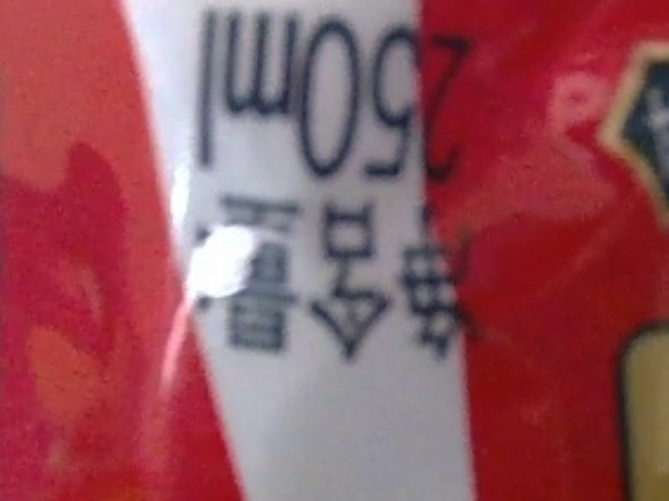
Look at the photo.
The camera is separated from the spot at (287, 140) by 0.048 m.
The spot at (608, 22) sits 0.052 m from the camera.
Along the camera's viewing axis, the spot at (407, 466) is 0.051 m out.
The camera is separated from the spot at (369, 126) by 0.048 m.
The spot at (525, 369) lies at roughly 0.051 m from the camera.
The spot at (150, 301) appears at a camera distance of 0.050 m.
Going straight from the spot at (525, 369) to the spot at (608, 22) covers 0.020 m.
